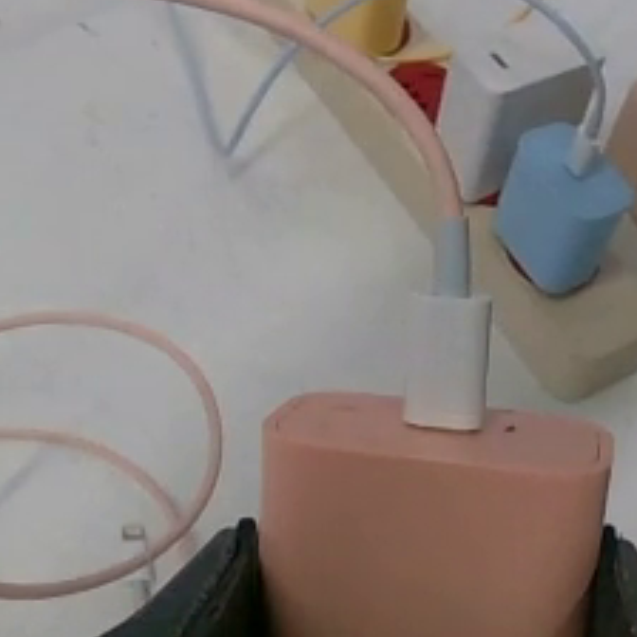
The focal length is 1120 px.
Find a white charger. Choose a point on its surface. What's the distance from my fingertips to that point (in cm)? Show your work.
Where the fingertips would meet: at (437, 561), depth ≈ 14.9 cm
White charger: at (516, 81), depth ≈ 38.8 cm
Forward = object depth − fingertip depth = 38.8 − 14.9 = 23.9 cm
Right of the fingertips ≈ 1.8 cm
Down from the fingertips ≈ -13.9 cm
Straight-line distance = √(forward² + right² + down²) = √(23.9² + 1.8² + (-13.9)²) = 27.7 cm
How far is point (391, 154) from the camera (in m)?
0.46
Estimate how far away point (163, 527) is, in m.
0.37
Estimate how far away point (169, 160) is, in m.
0.45
